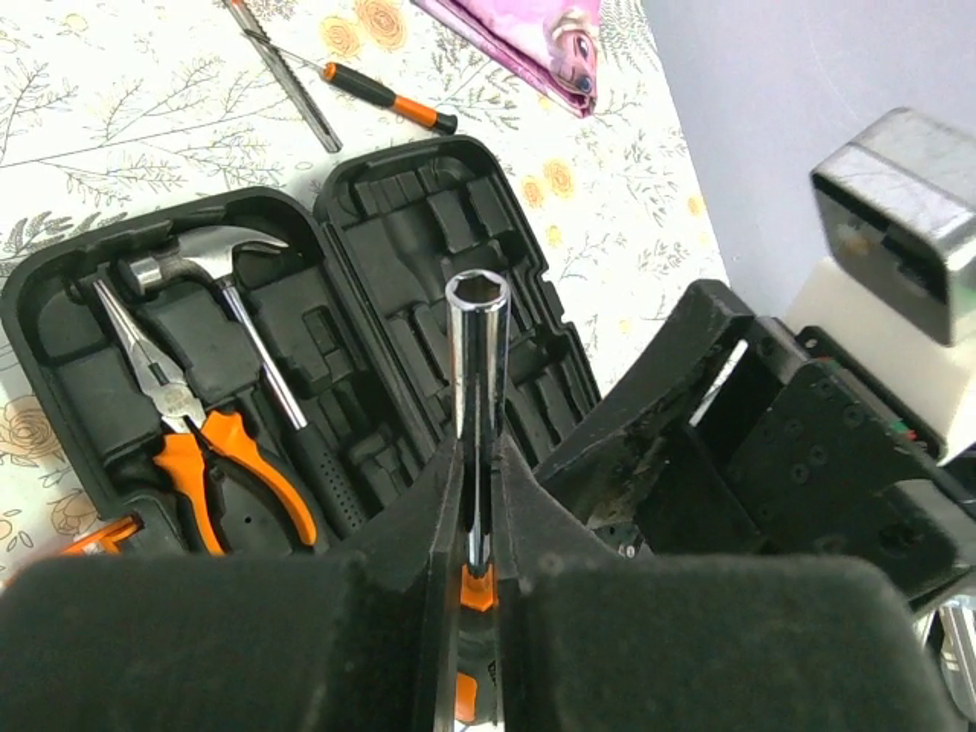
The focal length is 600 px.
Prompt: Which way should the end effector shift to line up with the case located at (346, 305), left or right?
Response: Left, that's it.

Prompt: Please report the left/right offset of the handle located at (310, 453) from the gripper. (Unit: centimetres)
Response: Roughly 9 centimetres left.

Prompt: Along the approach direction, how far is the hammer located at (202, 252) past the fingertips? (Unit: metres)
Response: 0.14 metres in the pointing direction.

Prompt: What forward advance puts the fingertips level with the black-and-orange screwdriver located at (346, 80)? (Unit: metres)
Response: Close to 0.29 metres.

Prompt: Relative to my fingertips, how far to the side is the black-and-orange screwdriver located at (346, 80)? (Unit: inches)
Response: Roughly 3 inches left.

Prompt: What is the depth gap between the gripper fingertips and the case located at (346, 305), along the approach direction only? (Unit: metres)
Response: The case located at (346, 305) is 0.15 metres ahead.

